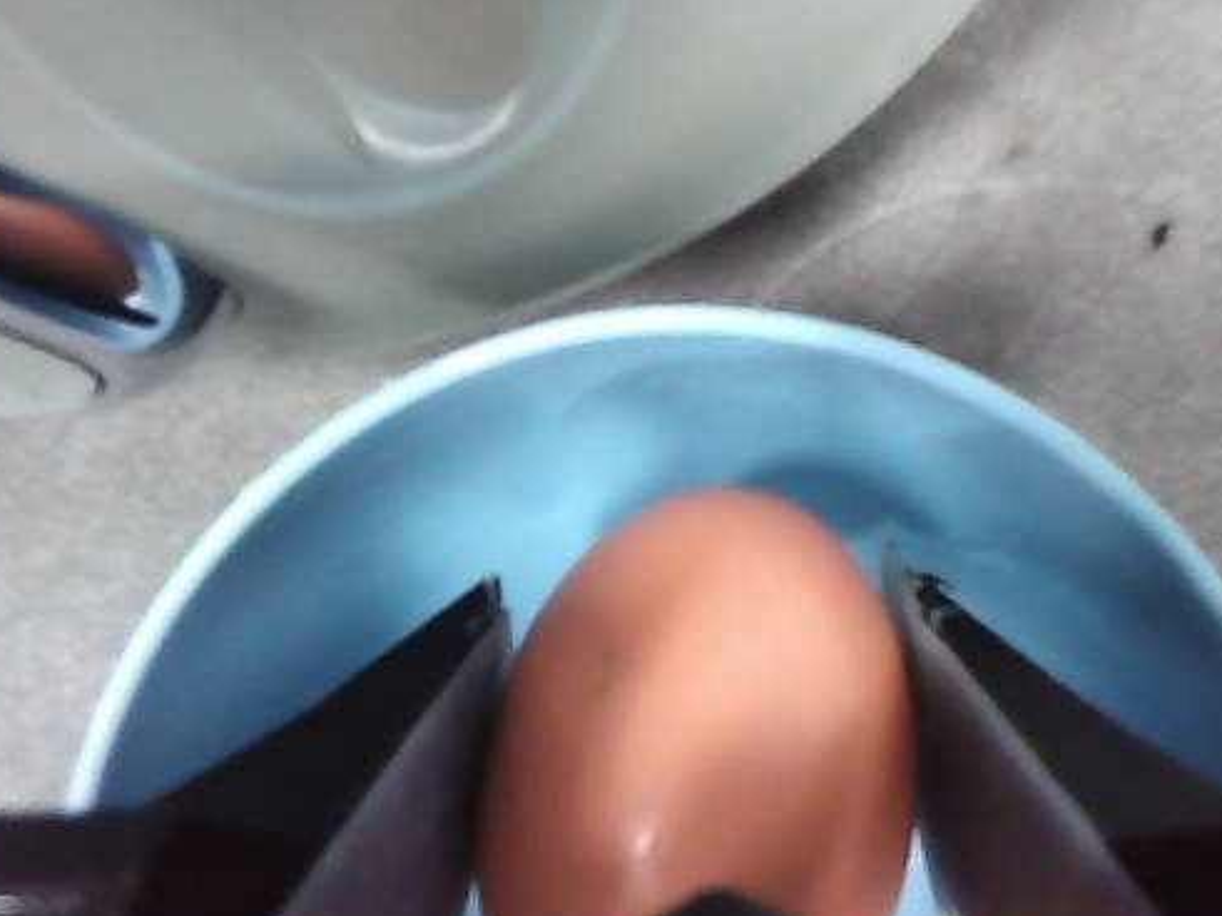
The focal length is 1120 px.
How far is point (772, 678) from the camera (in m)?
0.100
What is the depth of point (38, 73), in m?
0.096
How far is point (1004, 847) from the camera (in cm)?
9.4
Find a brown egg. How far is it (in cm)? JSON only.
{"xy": [708, 735], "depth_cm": 9.5}
